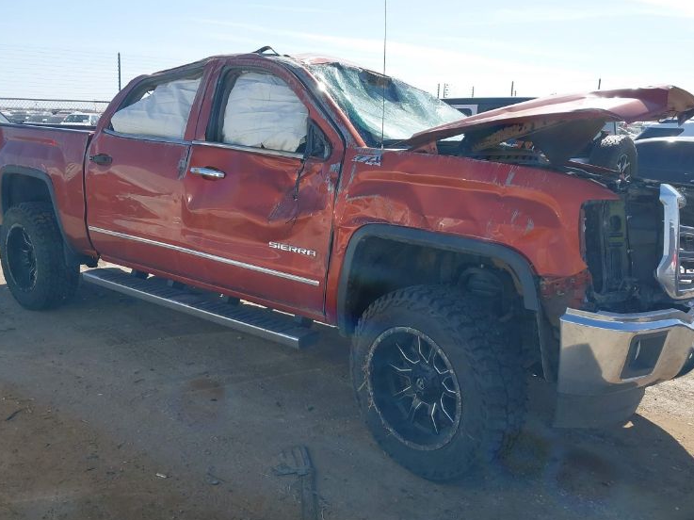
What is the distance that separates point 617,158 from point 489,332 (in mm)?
1516

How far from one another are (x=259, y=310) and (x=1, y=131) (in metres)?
3.21

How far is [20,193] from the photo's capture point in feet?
19.0

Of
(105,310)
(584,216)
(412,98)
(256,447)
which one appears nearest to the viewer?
(584,216)

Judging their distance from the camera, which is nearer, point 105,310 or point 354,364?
point 354,364

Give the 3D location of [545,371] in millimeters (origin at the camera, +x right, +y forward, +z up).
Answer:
(906, 2956, -509)

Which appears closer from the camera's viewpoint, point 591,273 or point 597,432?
point 591,273

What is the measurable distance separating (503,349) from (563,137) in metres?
1.13

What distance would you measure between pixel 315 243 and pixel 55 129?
292 cm

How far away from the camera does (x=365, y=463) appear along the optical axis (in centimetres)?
336

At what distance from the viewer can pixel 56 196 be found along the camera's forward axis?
5175 millimetres

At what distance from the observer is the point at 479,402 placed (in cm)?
294

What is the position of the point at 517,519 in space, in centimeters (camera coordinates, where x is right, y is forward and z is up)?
(77, 291, -117)

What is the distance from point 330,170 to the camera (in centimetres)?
351

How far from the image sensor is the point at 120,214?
467 centimetres

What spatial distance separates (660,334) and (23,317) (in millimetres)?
4849

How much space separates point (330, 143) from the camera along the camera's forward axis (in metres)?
3.54

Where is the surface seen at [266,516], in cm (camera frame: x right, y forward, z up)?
(-35, 285, -113)

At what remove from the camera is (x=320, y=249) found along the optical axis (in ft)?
11.7

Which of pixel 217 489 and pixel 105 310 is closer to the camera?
pixel 217 489

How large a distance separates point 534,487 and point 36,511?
2.32 m

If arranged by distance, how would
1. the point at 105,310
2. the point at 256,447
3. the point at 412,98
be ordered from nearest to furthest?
the point at 256,447 → the point at 412,98 → the point at 105,310

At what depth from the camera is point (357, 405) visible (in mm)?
3865
